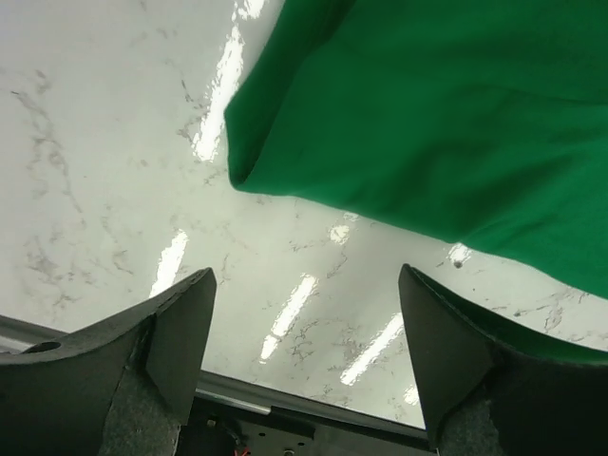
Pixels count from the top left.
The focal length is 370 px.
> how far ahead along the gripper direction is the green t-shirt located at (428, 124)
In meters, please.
0.075 metres
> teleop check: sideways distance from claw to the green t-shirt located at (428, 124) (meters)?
right: 0.060 metres
